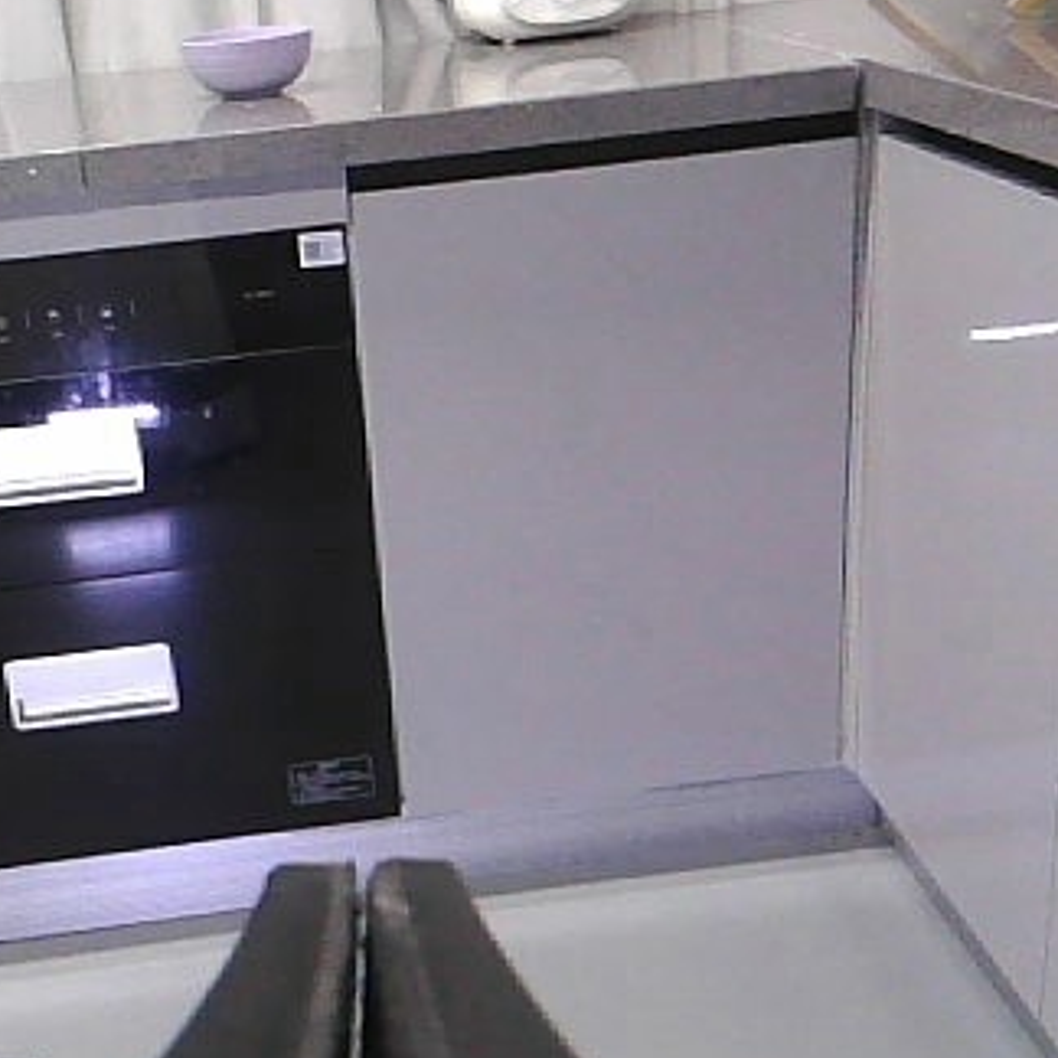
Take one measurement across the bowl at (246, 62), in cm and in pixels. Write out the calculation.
Real size ≈ 11.7 cm
Opposite edges: (184, 62), (305, 62)
Size in the image = 305 − 184 = 121 px
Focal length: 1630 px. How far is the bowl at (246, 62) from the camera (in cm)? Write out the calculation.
Depth = focal length × real size ÷ size in the image = 1630 × 11.7 ÷ 121 = 157.6 cm
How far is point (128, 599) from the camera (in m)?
1.573
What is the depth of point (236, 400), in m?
1.502
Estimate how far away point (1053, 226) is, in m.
1.118
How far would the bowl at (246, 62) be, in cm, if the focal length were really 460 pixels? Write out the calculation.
Depth = focal length × real size ÷ size in the image = 460 × 11.7 ÷ 121 = 44.5 cm
